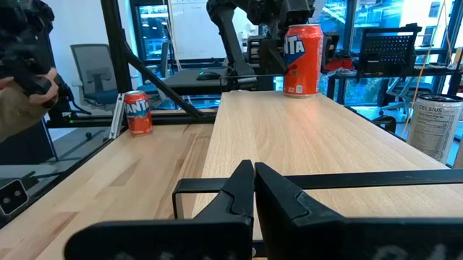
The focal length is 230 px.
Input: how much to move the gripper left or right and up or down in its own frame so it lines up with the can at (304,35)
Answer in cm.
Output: In the gripper frame, pointing the fingers straight at the can at (304,35) calls for a shift of 10.2 centimetres right and 6.8 centimetres up.
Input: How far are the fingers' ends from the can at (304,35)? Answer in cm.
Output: The fingertips are 33.9 centimetres from the can at (304,35).
